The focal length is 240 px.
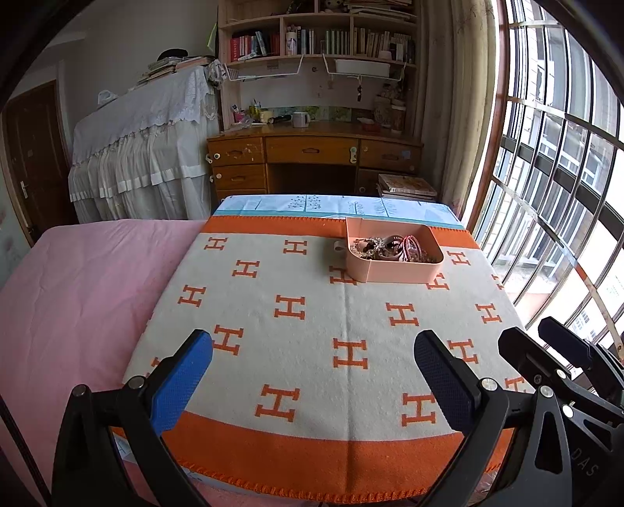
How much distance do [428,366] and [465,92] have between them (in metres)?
0.947

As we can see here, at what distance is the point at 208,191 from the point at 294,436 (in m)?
1.504

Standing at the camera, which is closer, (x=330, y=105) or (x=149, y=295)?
(x=149, y=295)

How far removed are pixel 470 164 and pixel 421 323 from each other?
68.2 cm

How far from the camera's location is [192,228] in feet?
2.478

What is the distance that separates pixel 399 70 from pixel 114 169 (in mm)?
1901

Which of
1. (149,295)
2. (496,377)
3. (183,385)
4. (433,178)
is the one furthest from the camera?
(433,178)

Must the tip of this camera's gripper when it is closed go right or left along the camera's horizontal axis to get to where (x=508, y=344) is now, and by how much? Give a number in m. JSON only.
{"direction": "right", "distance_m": 0.109}

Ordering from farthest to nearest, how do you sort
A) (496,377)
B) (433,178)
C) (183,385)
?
(433,178) > (496,377) > (183,385)

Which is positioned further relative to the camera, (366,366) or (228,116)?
(228,116)

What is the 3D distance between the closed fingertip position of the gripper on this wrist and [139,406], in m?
0.096

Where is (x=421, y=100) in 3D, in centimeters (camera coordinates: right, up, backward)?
(61.7, 90.6, -99.6)

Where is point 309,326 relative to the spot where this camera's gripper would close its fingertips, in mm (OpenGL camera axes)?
(-1, -54, -202)

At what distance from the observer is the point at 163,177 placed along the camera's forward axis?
1174 mm

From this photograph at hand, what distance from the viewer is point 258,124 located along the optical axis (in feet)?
4.391

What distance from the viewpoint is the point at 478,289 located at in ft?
1.227

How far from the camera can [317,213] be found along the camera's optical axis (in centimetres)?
56.8

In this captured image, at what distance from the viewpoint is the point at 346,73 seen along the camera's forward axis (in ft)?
3.306

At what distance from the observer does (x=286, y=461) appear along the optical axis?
0.193 meters

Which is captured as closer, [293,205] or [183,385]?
[183,385]

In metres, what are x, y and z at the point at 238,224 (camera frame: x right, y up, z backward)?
(-0.168, 0.093, -0.538)

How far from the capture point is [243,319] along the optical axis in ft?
1.116

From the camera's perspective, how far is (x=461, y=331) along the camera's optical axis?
0.310 m

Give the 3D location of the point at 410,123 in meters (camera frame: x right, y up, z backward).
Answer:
(0.617, 0.868, -1.197)

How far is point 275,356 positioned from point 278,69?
1.690m

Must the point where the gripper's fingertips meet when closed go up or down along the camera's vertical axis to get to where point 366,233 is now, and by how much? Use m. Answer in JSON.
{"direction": "up", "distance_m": 0.098}

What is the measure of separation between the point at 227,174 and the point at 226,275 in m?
1.061
